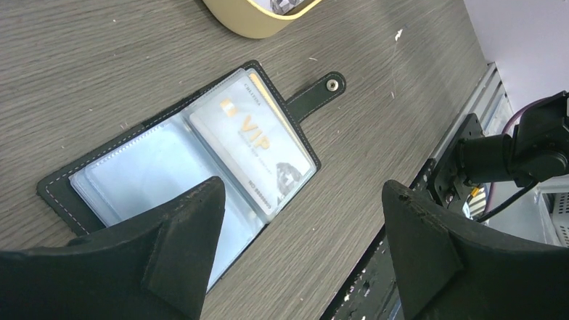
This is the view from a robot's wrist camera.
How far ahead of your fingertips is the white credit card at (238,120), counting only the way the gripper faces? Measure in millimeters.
67 mm
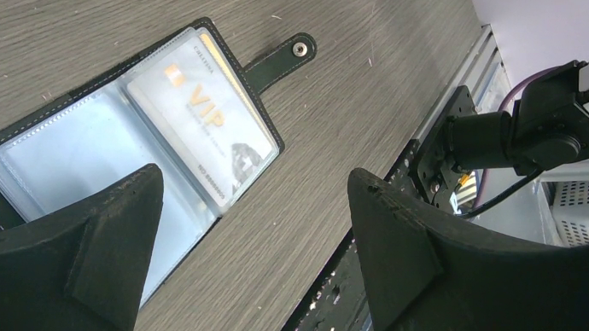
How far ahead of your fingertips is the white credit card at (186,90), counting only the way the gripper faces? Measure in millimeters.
65 mm
